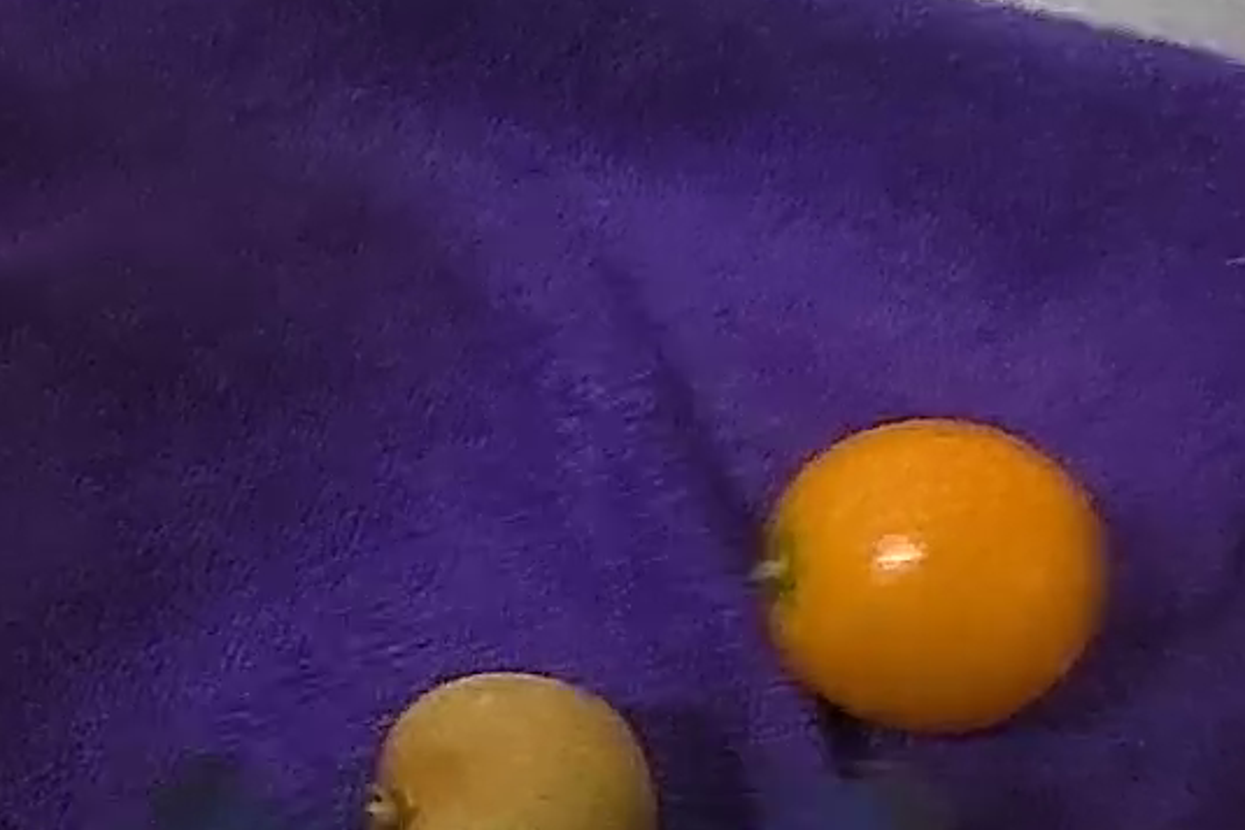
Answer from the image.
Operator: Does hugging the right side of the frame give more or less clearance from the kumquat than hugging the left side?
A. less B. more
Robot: A. less
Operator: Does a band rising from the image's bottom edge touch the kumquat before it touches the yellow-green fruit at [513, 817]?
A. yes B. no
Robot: B. no
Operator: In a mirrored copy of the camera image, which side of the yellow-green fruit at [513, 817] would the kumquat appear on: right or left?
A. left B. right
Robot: A. left
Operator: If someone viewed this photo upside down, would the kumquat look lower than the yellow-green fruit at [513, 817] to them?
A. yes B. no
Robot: A. yes
